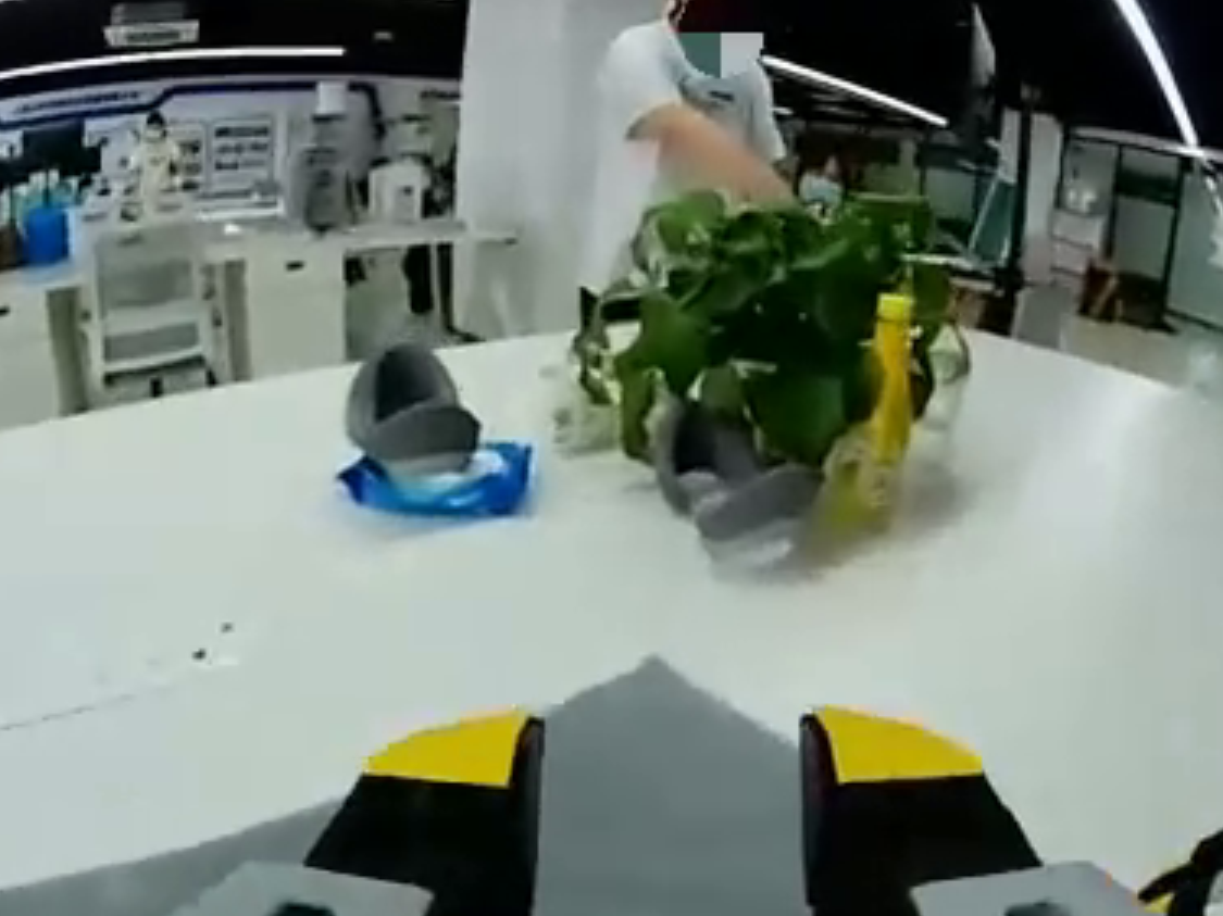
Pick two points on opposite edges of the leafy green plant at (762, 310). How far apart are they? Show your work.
Physical span ≈ 20.0 cm
Opposite edges: (759, 436), (766, 208)
Span in the image = √((766 - 759)² + (436 - 208)²) = 228 px
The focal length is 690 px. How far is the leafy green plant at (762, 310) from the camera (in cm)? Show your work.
Depth = focal length · physical span / span in the image = 690 · 20.0 / 228 = 60.5 cm
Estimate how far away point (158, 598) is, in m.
0.382
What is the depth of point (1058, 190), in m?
6.237
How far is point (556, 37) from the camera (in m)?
2.899
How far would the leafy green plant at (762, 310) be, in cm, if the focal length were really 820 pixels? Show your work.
Depth = focal length · physical span / span in the image = 820 · 20.0 / 228 = 71.9 cm
